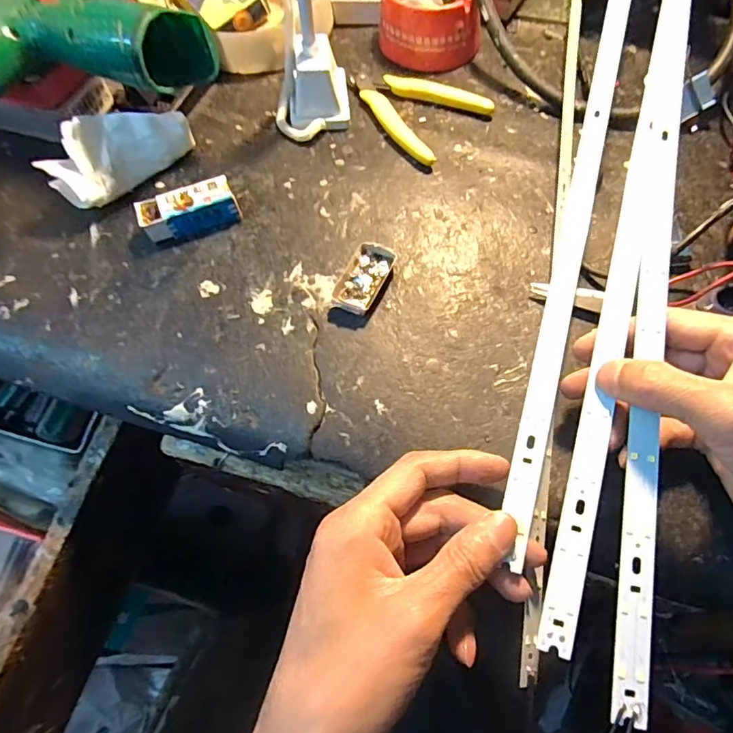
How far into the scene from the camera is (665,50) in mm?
285

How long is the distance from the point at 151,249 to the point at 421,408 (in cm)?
21.1

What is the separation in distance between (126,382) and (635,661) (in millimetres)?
306

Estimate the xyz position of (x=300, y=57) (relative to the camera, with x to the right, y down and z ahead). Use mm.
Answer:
(-46, -223, 361)

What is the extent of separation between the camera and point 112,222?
0.363 metres

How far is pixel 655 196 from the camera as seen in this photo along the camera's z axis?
0.262m

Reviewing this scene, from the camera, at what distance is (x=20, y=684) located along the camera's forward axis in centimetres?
37.6

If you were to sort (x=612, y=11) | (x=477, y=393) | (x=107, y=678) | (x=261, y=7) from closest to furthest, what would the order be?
(x=477, y=393) → (x=612, y=11) → (x=261, y=7) → (x=107, y=678)

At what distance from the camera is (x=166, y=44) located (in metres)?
0.318

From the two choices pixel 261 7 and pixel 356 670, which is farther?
pixel 261 7

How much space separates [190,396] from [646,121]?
32.1 centimetres

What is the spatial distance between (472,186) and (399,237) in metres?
0.072

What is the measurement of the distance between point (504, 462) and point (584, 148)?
8.49 inches

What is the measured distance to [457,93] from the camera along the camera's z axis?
1.265 feet

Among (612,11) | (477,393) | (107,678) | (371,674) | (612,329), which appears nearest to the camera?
(371,674)

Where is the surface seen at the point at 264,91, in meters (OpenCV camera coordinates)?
(-0.081, -0.225, 0.413)

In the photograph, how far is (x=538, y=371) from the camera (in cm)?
26.5

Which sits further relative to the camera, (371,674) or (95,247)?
(95,247)

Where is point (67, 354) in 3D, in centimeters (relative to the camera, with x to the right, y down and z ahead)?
(-18.1, -0.8, 33.2)

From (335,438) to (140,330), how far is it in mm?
143

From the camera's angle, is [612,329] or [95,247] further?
[95,247]

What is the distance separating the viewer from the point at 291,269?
0.335m

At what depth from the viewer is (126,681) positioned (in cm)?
76.9
